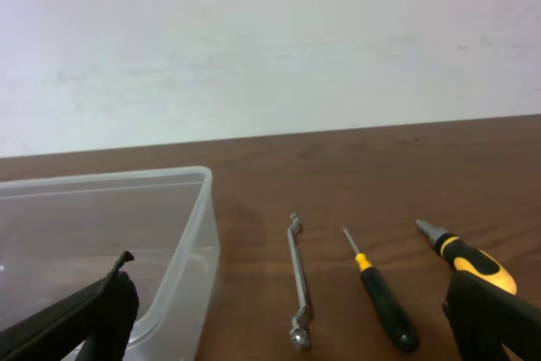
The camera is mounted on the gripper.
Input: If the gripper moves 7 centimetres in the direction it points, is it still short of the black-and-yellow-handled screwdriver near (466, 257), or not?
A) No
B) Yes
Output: B
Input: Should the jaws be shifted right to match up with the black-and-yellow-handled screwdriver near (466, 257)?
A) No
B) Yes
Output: B
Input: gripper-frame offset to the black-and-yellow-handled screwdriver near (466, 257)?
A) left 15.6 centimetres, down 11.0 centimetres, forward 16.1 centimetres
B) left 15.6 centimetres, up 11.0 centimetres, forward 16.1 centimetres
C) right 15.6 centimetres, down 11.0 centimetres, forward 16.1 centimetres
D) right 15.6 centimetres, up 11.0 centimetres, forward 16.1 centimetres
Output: C
